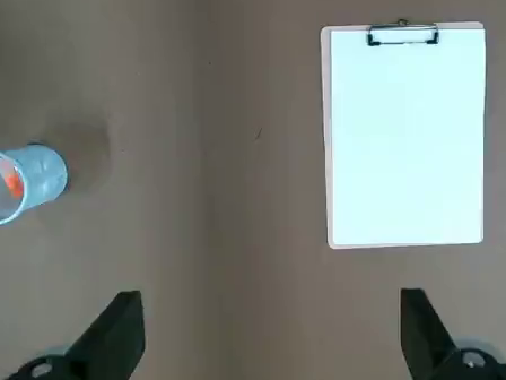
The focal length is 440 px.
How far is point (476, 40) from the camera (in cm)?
59.4
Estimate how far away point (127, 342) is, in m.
0.13
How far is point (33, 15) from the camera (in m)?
0.59
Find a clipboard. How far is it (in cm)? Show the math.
Pixel: (404, 85)
Opposite edges: (402, 20), (408, 244)
Apparent size = √((408 - 402)² + (244 - 20)²) = 224 px
Physical size ≈ 31.2 cm
Depth = focal length · physical size / apparent size = 440 · 31.2 / 224 = 61.3 cm
